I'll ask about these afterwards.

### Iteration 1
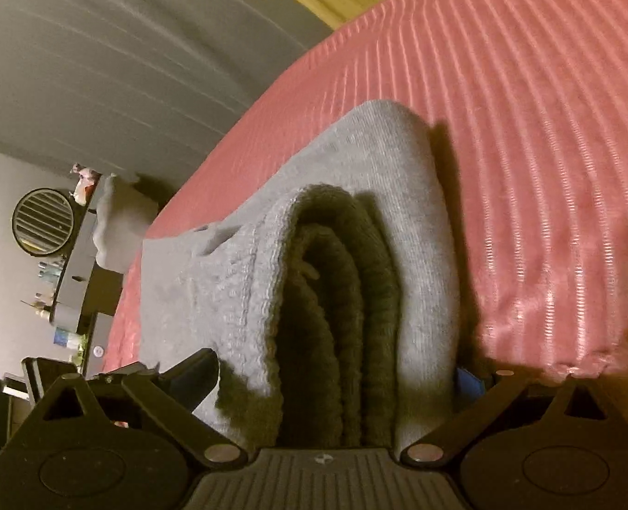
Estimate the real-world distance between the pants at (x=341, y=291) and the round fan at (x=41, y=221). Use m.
About 2.524 m.


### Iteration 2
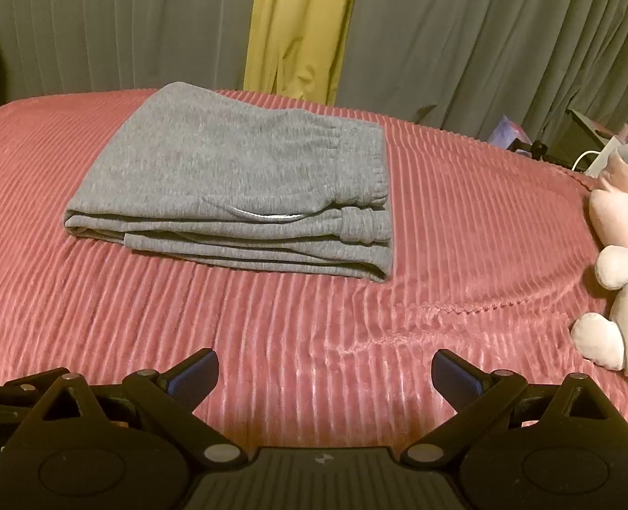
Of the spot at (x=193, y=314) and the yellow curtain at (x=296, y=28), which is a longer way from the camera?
The yellow curtain at (x=296, y=28).

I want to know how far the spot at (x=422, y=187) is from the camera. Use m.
About 0.408 m.

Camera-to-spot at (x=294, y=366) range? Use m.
About 0.247 m.

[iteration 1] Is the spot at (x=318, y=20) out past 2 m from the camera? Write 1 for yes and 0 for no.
0

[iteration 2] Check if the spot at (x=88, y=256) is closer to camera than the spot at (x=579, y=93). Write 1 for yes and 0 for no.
1

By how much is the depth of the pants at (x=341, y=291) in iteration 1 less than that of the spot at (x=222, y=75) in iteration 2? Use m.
0.951 m.

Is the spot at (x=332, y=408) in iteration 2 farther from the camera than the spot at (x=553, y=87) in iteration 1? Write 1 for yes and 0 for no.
1

